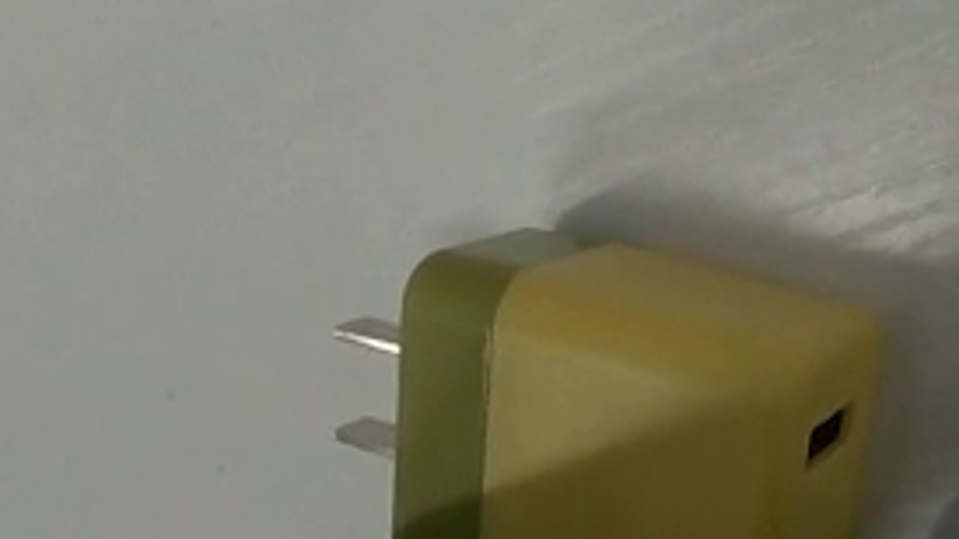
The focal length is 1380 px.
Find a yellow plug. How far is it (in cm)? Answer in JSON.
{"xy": [638, 470], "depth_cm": 13.3}
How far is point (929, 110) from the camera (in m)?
0.138
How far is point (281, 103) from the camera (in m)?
0.179
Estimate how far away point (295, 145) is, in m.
0.180
